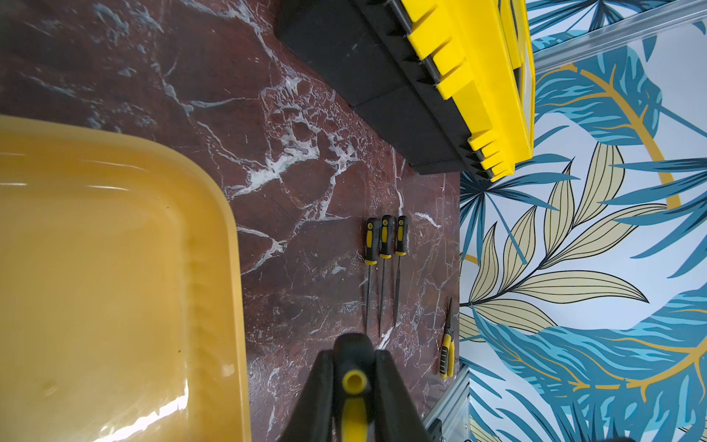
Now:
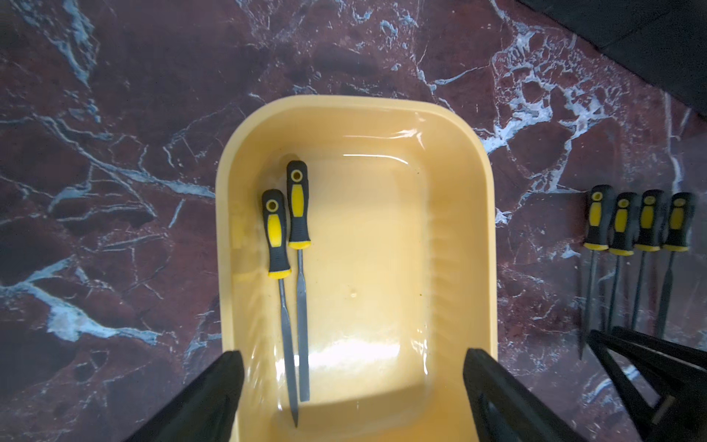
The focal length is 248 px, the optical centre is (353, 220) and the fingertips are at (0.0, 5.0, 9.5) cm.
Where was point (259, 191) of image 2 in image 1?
out of view
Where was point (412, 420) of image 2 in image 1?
out of view
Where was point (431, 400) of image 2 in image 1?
out of view
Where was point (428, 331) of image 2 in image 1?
[189, 390]
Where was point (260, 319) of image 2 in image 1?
out of view
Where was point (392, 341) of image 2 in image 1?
[133, 425]
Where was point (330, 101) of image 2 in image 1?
out of view
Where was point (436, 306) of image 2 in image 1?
[200, 360]
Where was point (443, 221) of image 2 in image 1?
[198, 265]
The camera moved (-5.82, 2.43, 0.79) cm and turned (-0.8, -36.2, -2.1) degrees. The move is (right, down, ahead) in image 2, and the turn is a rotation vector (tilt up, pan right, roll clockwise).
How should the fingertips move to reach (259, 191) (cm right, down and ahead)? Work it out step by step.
In image 1: out of view, so can't triangulate
Estimated depth ≈ 18.0 cm
Right of the camera = (x − centre x) × depth ÷ focal length = (259 − 353) × 18.0 ÷ 248 = -6.8 cm
Down from the camera = (y − centre y) × depth ÷ focal length = (191 − 220) × 18.0 ÷ 248 = -2.1 cm
Offset = (right, down, depth) − fingertips = (-6.8, -2.1, 18.0) − (0.0, 5.0, 9.5) = (-6.8, -7.1, 8.5) cm
Would the fingertips close on that exact spot? no
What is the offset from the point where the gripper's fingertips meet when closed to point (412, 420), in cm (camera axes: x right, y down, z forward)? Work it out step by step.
In image 1: out of view, so can't triangulate
Estimated depth ≈ 20.9 cm
Right of the camera ≈ 5.0 cm
Down from the camera ≈ 15.9 cm
Offset = (right, down, depth) − fingertips = (5.0, 15.9, 20.9) − (0.0, 5.0, 9.5) = (5.0, 10.9, 11.4) cm
Would the fingertips close on that exact spot? no
